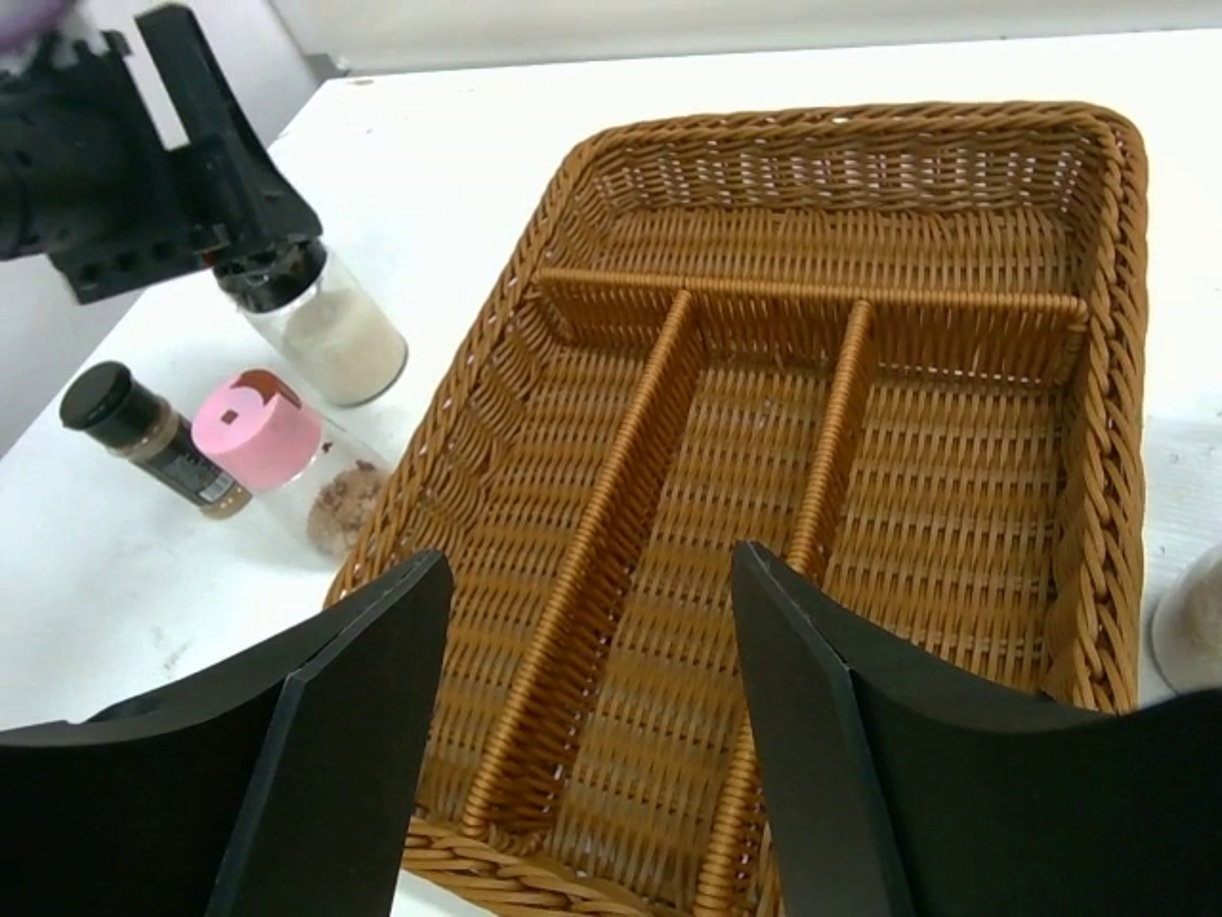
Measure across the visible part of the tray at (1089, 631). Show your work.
Real span ≈ 29.9 cm
Edge pixels: (377, 509), (1142, 509)
Span in the image = 1142 - 377 = 765 px
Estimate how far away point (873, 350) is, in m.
0.343
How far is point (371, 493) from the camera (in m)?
0.387
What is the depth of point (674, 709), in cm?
30.9
